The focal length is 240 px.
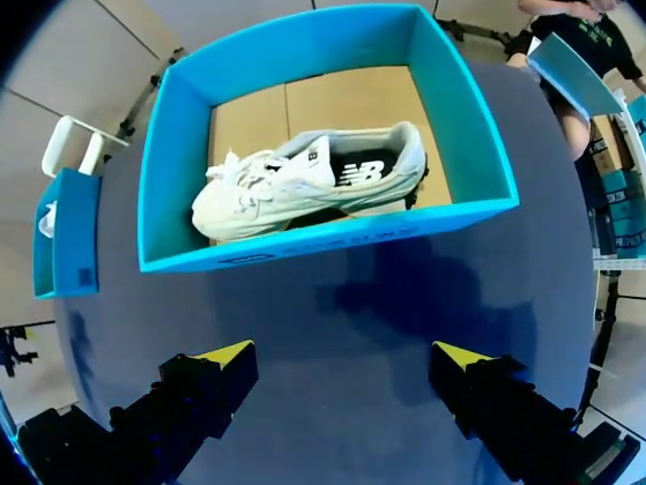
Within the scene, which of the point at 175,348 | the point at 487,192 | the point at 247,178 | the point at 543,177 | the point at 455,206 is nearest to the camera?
the point at 455,206

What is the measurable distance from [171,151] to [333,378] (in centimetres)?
38.3

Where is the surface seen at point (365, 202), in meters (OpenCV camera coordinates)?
(0.042, -0.040, 0.237)

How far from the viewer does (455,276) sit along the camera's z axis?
28.6 cm

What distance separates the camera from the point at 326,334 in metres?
0.307

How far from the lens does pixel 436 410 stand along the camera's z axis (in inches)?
10.59

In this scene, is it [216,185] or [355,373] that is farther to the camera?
[355,373]

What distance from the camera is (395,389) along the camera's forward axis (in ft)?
0.932

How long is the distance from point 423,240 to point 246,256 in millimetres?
217

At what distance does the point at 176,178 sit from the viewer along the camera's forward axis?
0.279m

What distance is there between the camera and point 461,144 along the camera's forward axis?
0.231m

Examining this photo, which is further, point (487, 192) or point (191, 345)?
point (191, 345)

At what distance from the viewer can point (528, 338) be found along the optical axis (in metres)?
0.254

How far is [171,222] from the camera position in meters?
0.263

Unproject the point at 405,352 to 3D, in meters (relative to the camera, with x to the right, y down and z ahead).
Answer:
(0.108, 0.147, 0.288)

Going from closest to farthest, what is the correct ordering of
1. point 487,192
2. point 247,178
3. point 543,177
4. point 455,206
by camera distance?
1. point 455,206
2. point 487,192
3. point 247,178
4. point 543,177

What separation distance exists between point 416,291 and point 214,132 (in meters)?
0.408

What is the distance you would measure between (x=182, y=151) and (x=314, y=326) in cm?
31.2

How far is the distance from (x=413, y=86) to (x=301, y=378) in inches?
18.95

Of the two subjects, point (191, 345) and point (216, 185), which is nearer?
point (216, 185)

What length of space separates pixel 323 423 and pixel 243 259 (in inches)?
10.68

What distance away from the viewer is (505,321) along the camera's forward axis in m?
0.266

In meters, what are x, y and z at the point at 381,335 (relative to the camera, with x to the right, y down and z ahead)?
(0.076, 0.122, 0.295)
